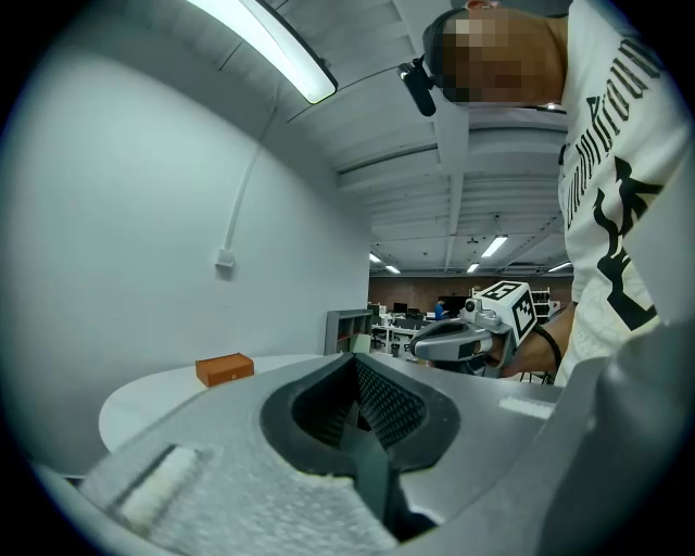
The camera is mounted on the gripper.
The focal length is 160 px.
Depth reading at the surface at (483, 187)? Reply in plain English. Somewhere near 63.9in.
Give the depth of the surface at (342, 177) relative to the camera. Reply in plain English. The surface at (342, 177) sits about 70.1in away.
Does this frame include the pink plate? no
